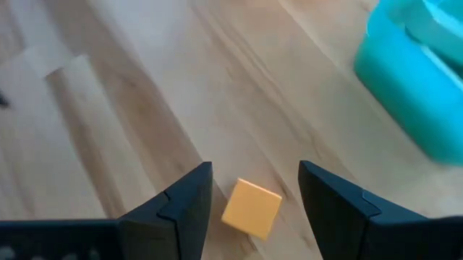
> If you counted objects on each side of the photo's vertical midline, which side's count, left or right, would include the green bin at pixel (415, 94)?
right
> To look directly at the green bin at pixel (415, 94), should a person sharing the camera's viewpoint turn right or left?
right
